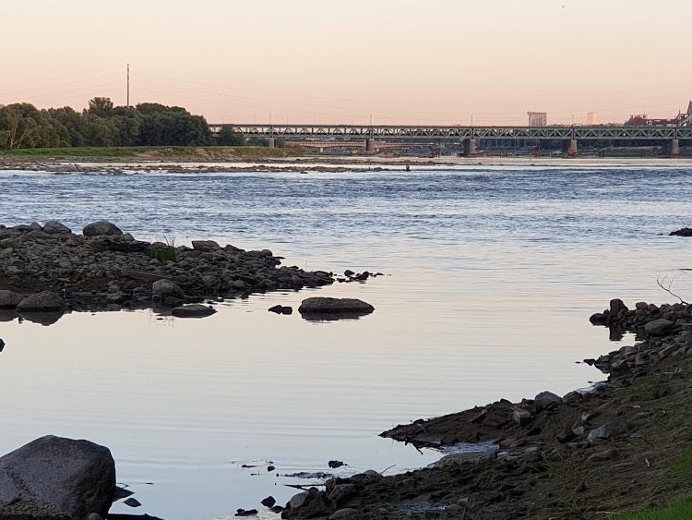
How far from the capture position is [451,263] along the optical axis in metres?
36.5

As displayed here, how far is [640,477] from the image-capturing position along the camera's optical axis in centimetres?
1058

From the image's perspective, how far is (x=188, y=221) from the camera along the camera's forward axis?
182 feet

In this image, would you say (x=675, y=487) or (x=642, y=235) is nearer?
(x=675, y=487)

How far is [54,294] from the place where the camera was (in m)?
26.9

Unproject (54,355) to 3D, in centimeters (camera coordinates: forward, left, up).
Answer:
(2013, 420, -137)

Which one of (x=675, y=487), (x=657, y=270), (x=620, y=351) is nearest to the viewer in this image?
(x=675, y=487)

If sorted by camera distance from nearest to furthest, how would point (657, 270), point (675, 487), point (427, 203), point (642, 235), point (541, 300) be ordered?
point (675, 487), point (541, 300), point (657, 270), point (642, 235), point (427, 203)

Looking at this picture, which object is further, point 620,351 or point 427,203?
point 427,203

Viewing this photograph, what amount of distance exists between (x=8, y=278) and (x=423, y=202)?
47031 mm

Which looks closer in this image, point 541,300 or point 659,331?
point 659,331

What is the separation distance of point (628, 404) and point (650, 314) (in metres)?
10.1

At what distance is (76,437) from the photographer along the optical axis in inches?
536

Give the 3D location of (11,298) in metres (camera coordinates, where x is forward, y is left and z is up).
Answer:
(26.36, 6.32, -0.73)

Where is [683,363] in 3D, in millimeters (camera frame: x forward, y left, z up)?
(15459, -3631, -1120)

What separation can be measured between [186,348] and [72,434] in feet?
21.4

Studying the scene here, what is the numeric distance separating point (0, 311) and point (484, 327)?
8971 millimetres

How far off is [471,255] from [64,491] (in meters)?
29.3

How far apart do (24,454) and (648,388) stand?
635 cm

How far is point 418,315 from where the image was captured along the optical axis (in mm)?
24820

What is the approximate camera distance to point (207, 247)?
34.9 metres

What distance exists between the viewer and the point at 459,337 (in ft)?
71.3

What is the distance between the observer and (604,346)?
67.6ft
